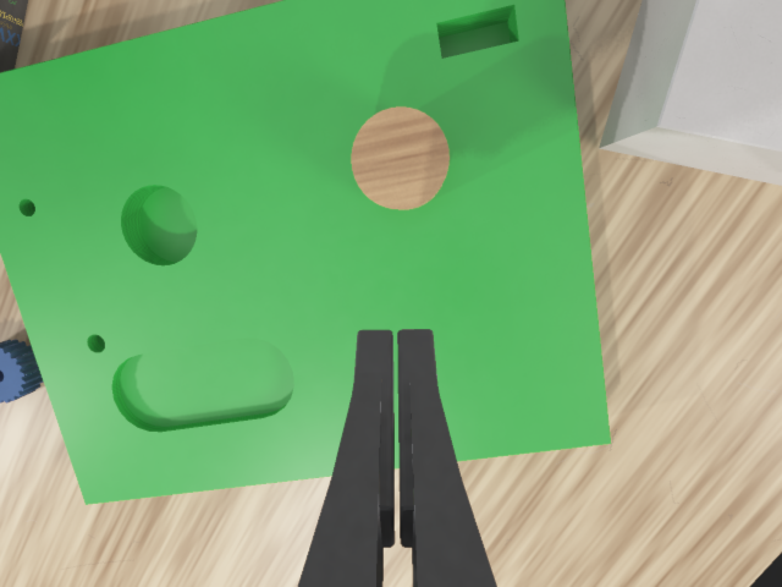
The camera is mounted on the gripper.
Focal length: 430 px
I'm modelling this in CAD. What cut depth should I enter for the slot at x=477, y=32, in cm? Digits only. 1.2
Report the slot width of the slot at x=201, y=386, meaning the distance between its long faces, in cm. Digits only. 3.3
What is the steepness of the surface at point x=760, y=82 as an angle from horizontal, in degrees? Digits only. 0
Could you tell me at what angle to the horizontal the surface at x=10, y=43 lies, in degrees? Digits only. 90
